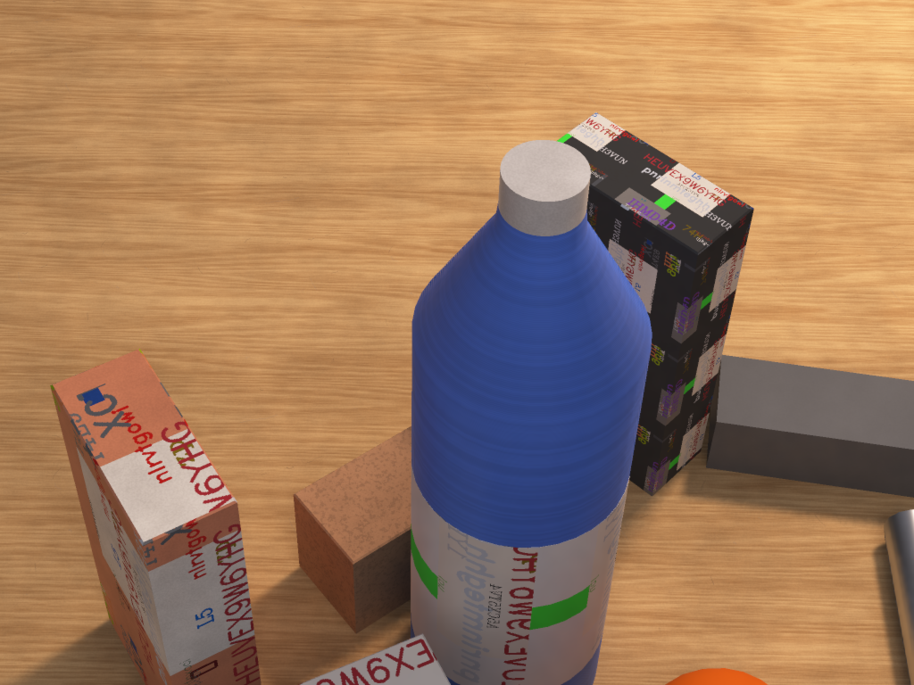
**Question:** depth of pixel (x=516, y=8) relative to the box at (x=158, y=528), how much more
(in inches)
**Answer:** 19.4 inches

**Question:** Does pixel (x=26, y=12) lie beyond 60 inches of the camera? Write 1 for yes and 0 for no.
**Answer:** 0

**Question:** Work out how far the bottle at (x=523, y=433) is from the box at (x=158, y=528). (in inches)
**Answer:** 5.6 inches

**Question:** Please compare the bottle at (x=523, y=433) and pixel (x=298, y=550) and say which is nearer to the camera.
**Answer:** the bottle at (x=523, y=433)

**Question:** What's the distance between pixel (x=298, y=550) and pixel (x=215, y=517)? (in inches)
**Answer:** 7.2 inches

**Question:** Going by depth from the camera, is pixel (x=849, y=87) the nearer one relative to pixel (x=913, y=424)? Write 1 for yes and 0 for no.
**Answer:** 0

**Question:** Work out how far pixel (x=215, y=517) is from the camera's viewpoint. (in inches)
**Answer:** 24.5 inches

